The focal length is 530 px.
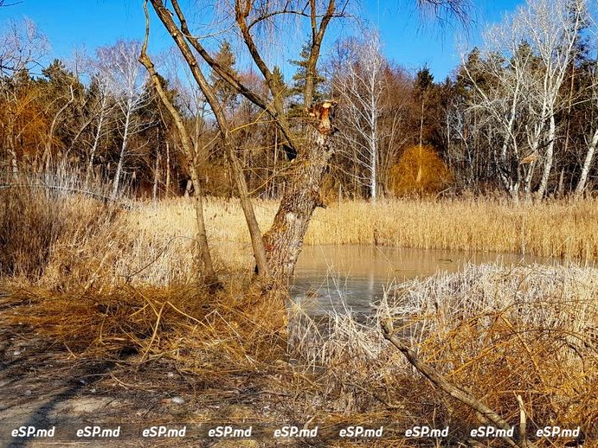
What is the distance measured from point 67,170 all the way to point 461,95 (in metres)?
32.3

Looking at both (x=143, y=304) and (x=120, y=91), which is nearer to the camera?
(x=143, y=304)

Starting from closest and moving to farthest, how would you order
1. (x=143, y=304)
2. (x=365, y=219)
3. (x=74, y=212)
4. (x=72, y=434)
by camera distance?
(x=72, y=434) → (x=143, y=304) → (x=74, y=212) → (x=365, y=219)

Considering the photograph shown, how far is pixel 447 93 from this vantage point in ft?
125

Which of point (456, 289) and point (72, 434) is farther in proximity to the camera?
point (456, 289)

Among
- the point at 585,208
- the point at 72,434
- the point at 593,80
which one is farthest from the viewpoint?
the point at 593,80

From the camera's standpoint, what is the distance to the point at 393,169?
113 feet

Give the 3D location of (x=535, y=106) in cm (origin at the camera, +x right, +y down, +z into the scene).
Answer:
(1087, -541, 2514)

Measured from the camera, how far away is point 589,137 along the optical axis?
963 inches

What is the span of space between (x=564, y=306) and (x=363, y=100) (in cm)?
2403

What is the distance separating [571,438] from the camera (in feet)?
8.33

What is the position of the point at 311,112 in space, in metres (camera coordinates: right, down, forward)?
(0.13, -1.12, 5.32)

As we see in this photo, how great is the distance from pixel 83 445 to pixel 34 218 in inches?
198

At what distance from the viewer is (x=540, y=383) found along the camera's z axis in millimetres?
2955

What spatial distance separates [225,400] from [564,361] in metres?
1.98

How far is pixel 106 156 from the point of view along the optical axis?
31981 millimetres

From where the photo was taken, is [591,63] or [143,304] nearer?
[143,304]

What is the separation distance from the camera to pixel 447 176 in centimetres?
3415

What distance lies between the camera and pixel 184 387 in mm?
3282

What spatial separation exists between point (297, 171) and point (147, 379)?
2.65 m

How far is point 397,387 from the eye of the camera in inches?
127

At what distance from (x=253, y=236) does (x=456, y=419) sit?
271cm

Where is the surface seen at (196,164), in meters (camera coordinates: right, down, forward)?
(-1.09, -0.63, 5.51)
